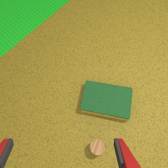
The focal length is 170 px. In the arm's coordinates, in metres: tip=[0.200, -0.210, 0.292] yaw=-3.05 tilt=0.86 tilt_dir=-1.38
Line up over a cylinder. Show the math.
Cylinder: at (97, 147)
Where the gripper would land if lowered straight down: (88, 149)
Gap right in the picture ≈ 0.020 m
Gap up in the picture ≈ 0.004 m
Picture right, in the arm's axes = (cos(yaw), sin(yaw)) = (cos(-3.05), sin(-3.05)) = (-0.996, -0.091)
Picture up, in the arm's axes = (-sin(yaw), cos(yaw)) = (0.091, -0.996)
Move = gap right · picture right + gap up · picture up = 0.020 · (-0.996, -0.091) + 0.004 · (0.091, -0.996) = (-0.020, -0.006) m
New position = tip + move = (0.200, -0.210) + (-0.020, -0.006) = (0.180, -0.216) m
Distance to move = √((-0.020)² + (-0.006)²) = 0.021 m
Lined up to begin with (within 0.02 m)? 0.021 ≥ 0.02, so no
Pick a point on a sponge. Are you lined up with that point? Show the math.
Sponge: at (106, 100)
Where the gripper would land if lowered straight down: (88, 149)
Gap right in the picture ≈ 0.045 m
Gap up in the picture ≈ 0.096 m
Picture right, in the arm's axes = (cos(yaw), sin(yaw)) = (cos(-3.05), sin(-3.05)) = (-0.996, -0.091)
Picture up, in the arm's axes = (-sin(yaw), cos(yaw)) = (0.091, -0.996)
Move = gap right · picture right + gap up · picture up = 0.045 · (-0.996, -0.091) + 0.096 · (0.091, -0.996) = (-0.036, -0.100) m
New position = tip + move = (0.200, -0.210) + (-0.036, -0.100) = (0.164, -0.310) m
Distance to move = √((-0.036)² + (-0.100)²) = 0.106 m
Lined up (within 0.02 m)? 0.106 ≥ 0.02, so no
